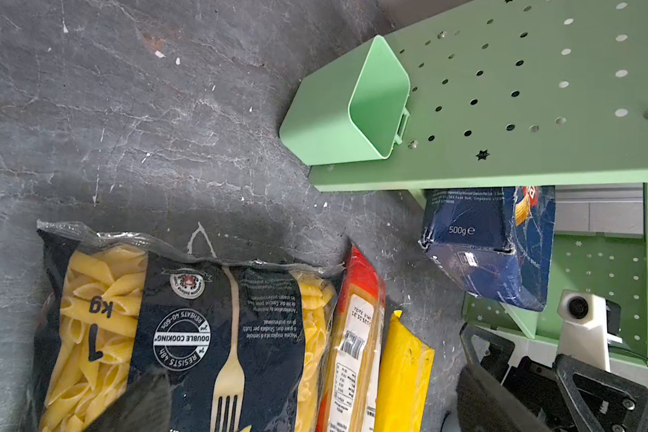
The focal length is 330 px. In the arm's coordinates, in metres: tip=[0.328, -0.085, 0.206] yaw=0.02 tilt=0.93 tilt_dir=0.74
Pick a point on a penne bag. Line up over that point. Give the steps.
Penne bag: at (142, 307)
Spot straight below the gripper: (144, 315)
Gap right in the image ~ -0.001 m
Gap up in the image ~ 0.003 m
Image right, in the arm's axes = (cos(yaw), sin(yaw)) = (cos(0.02), sin(0.02)) = (1.000, 0.020)
Image up, in the arm's axes = (-sin(yaw), cos(yaw)) = (-0.020, 1.000)
Move = gap right * image right + gap up * image up = -0.001 * (1.000, 0.020) + 0.003 * (-0.020, 1.000) = (-0.001, 0.003) m
New position = tip + move = (0.328, -0.085) + (-0.001, 0.003) = (0.327, -0.082) m
Distance to move = sqrt((-0.001)**2 + 0.003**2) = 0.003 m
Lined up before the move (within 0.02 m)? 0.003 < 0.02, so yes
